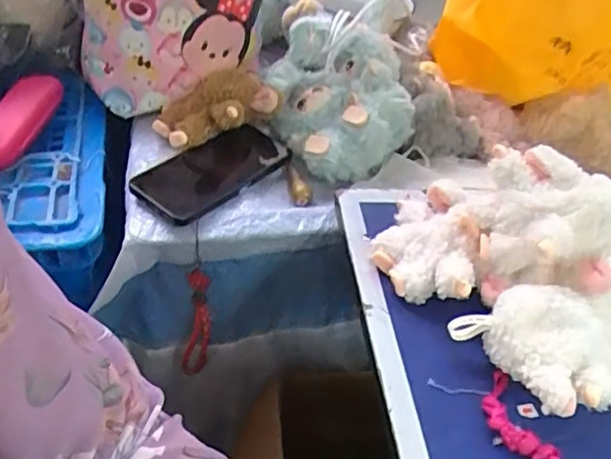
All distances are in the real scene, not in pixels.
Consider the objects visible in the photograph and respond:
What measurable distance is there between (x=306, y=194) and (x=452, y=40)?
265mm

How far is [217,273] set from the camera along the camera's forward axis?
1.887 ft

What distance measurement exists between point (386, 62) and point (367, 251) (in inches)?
9.64

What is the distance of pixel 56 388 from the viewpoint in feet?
0.89

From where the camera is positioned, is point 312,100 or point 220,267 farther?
point 312,100

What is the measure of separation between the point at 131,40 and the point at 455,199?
36.1 cm

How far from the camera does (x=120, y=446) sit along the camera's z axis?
318mm

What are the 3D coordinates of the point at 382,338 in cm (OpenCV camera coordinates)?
(5.9, 8.4, 46.4)

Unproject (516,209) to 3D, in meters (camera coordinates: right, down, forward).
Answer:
(0.160, -0.015, 0.458)

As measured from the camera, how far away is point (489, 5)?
657mm

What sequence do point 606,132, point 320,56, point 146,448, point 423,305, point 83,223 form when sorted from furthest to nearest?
point 320,56 > point 606,132 > point 83,223 > point 423,305 > point 146,448

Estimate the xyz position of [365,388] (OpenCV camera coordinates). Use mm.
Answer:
(72, 191, 724)

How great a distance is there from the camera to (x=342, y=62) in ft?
2.21

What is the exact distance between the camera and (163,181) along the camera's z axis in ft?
2.43

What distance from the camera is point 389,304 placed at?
490 millimetres

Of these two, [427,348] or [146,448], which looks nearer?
[146,448]

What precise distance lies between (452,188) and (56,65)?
46.8 cm

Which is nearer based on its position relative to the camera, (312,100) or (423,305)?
(423,305)

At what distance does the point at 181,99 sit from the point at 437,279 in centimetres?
34.0

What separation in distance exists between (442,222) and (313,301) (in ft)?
0.65

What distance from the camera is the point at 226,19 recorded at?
24.98 inches

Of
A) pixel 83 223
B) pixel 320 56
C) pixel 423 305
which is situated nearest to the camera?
pixel 423 305

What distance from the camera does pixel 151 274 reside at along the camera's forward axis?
0.59 metres
